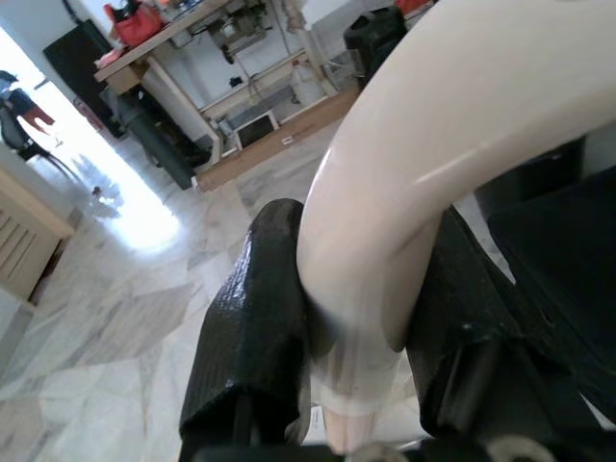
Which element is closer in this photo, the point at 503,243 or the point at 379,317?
the point at 379,317

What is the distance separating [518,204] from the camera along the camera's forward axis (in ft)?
2.722

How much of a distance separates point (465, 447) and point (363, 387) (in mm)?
29

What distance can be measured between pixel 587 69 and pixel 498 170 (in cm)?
2.8

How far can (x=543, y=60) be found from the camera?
66 mm

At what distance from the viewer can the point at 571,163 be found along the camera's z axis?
33.96 inches

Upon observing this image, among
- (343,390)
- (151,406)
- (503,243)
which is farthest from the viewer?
(151,406)

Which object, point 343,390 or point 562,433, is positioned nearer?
point 562,433

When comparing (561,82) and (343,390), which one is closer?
(561,82)

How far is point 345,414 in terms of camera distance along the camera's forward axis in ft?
0.359

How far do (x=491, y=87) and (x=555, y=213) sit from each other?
2.865ft

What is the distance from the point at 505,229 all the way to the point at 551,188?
18.0 centimetres

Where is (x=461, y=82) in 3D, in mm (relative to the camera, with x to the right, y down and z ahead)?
(30, -28, 76)

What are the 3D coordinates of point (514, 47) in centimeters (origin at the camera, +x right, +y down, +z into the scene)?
(3.6, -3.1, 6.8)

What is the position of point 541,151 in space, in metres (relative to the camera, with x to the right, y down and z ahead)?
(0.052, -0.016, 0.087)

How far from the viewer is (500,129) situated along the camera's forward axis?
0.249 ft

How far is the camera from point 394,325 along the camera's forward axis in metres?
0.070

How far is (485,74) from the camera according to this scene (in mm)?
73

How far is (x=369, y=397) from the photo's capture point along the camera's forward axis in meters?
0.106

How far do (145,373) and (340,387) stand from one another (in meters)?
1.376

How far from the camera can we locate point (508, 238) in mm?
796

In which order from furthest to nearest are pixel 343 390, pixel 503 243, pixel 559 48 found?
pixel 503 243 > pixel 343 390 > pixel 559 48

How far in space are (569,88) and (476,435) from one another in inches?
2.73
